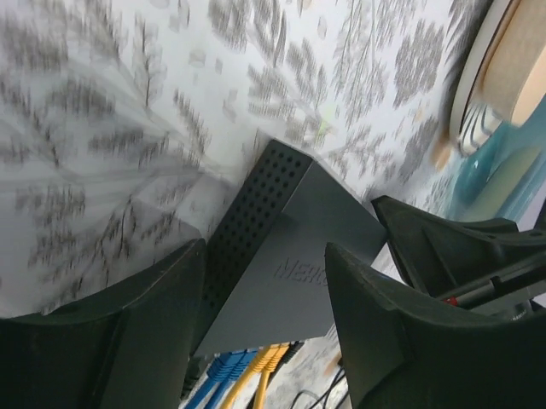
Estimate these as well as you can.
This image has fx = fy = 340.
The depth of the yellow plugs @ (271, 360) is 24 cm.
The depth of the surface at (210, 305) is 14 cm.
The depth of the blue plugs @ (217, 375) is 20 cm.
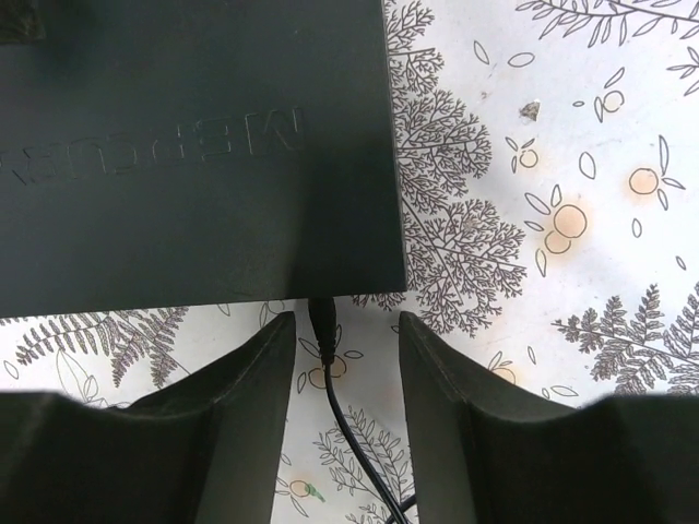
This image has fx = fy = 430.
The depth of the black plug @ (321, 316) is 16 cm.
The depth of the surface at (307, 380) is 16 cm.
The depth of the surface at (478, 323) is 15 cm.
